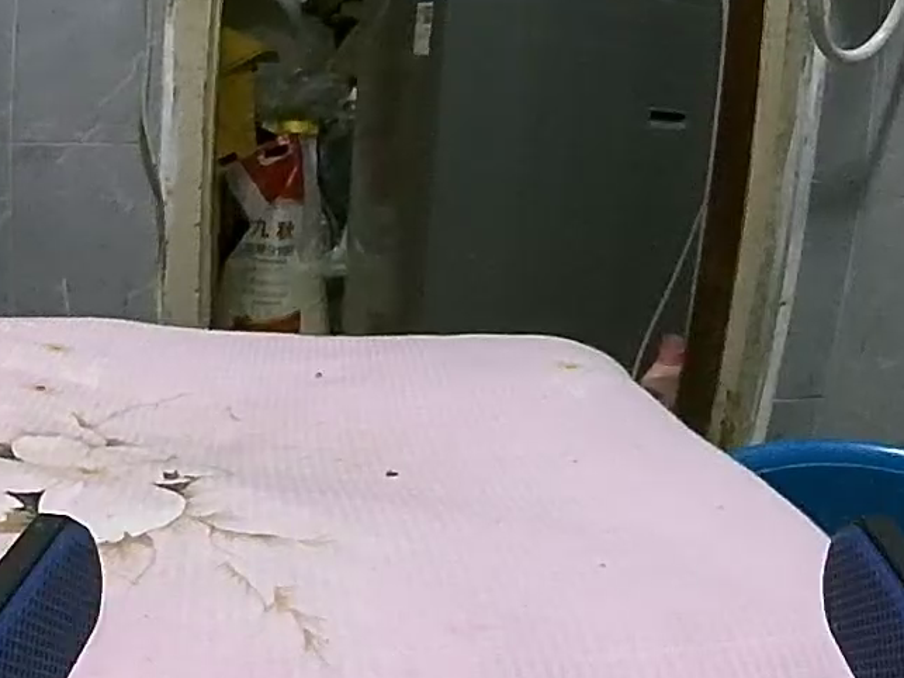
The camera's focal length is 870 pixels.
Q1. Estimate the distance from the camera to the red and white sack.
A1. about 179.8 centimeters

